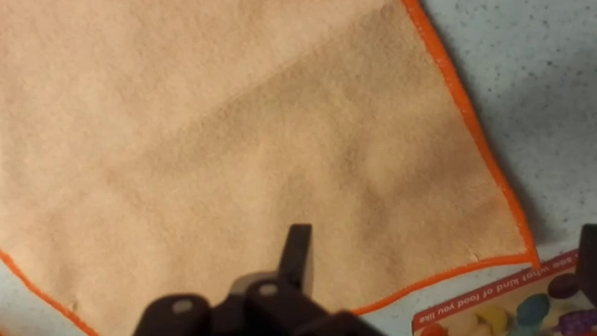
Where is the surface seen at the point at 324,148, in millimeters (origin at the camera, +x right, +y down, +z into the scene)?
(13, -9, 234)

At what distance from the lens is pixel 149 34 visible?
221mm

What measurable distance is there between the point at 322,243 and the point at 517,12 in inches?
5.79

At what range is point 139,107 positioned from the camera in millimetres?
240

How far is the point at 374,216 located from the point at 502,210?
6.3 cm

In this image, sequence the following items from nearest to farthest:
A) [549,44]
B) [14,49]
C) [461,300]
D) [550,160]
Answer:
1. [549,44]
2. [550,160]
3. [14,49]
4. [461,300]

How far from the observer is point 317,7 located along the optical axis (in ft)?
0.660

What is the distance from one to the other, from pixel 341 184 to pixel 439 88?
0.222 ft

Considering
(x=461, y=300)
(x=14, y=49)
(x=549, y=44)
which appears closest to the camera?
(x=549, y=44)

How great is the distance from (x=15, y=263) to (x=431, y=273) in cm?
24.5

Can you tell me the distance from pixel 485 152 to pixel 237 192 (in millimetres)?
124

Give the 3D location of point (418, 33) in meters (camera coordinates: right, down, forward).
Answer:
(0.049, -0.055, 0.199)

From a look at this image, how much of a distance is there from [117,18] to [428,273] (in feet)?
0.638

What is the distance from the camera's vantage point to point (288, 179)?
24.7cm

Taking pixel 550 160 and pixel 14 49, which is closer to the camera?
pixel 550 160

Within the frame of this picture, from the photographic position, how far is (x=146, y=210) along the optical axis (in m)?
0.272

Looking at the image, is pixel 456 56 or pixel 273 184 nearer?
pixel 456 56

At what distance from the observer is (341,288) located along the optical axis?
278 millimetres

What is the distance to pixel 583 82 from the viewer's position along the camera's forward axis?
196 mm

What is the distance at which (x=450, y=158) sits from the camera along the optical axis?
0.737 ft

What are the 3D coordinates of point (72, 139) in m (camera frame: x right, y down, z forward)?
(-0.111, -0.014, 0.257)

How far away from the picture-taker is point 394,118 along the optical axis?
220 millimetres
